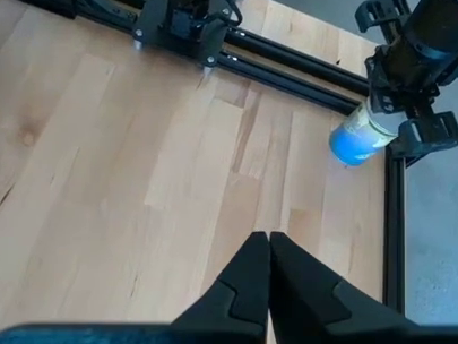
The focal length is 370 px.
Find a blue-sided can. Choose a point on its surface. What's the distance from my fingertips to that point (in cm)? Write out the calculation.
Where the fingertips would meet: pixel (264, 255), depth: about 10.9 cm
Blue-sided can: pixel (368, 129), depth: about 48.4 cm
Ahead = object depth - fingertip depth = 48.4 - 10.9 = 37.5 cm
Right of the fingertips: about 17.5 cm
Down from the fingertips: about -10.3 cm
Distance = sqrt(ahead^2 + right^2 + down^2) = sqrt(37.5^2 + 17.5^2 + (-10.3)^2) = 42.6 cm
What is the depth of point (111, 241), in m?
0.41
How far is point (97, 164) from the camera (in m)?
0.45
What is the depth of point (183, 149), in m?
0.49
